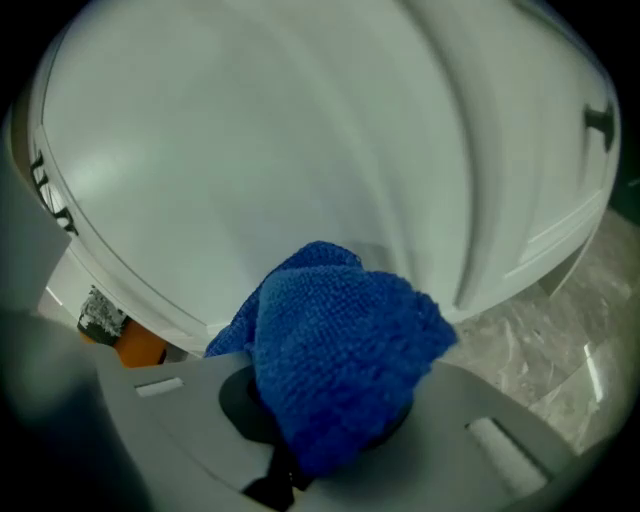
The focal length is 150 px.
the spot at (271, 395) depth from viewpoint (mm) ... 54
